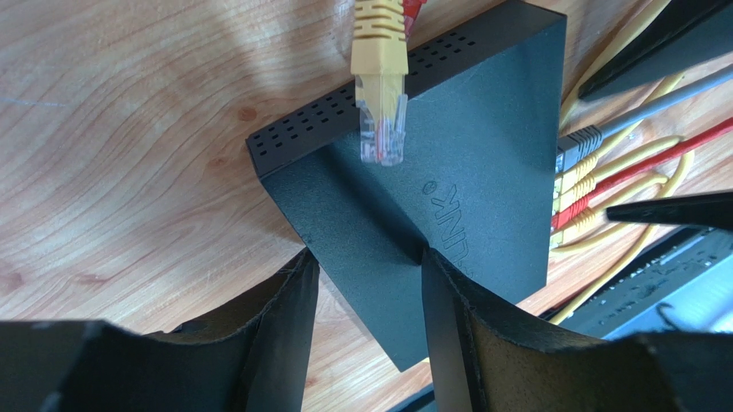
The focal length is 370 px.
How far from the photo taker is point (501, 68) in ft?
0.359

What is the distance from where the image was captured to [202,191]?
0.122m

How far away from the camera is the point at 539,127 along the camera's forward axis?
132 millimetres

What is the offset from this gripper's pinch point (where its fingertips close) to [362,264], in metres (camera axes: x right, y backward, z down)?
(-0.003, 0.008, 0.002)

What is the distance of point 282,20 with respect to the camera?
0.101 m

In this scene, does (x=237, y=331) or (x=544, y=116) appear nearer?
(x=237, y=331)

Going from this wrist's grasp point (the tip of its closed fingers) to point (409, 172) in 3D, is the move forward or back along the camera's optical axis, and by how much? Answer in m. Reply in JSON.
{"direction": "back", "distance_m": 0.029}

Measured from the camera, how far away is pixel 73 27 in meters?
0.084

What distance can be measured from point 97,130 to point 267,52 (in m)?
0.050

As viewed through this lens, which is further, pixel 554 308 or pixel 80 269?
pixel 554 308

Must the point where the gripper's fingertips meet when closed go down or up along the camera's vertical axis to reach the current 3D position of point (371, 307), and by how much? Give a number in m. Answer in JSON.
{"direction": "down", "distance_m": 0.023}

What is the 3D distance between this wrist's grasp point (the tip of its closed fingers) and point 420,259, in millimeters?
21

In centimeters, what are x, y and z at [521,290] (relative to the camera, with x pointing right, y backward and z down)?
(8.4, -20.6, 4.5)

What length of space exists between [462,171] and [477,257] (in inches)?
2.16

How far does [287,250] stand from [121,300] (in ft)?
0.204

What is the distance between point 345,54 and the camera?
0.371ft

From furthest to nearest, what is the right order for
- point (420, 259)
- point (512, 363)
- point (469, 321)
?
point (420, 259) > point (469, 321) > point (512, 363)

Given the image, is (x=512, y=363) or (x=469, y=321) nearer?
(x=512, y=363)

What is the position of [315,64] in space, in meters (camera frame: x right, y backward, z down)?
(-0.017, -0.111, -0.044)

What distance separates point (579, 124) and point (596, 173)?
28 mm

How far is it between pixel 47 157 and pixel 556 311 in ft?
1.167

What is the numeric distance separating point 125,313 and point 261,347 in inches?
3.93

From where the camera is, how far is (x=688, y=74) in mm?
191

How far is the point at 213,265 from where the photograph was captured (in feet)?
0.466

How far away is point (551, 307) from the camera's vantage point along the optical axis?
0.317m

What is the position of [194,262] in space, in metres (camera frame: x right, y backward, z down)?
(-0.066, -0.138, 0.020)

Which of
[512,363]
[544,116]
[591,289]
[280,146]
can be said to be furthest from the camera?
[591,289]
